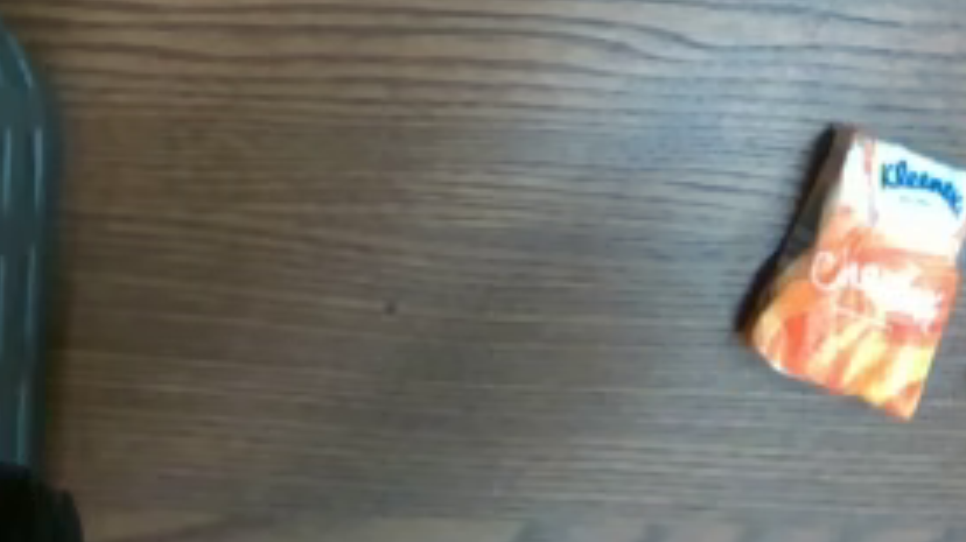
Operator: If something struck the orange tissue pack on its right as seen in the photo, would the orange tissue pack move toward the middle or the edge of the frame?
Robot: the middle
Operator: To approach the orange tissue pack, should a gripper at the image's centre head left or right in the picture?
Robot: right
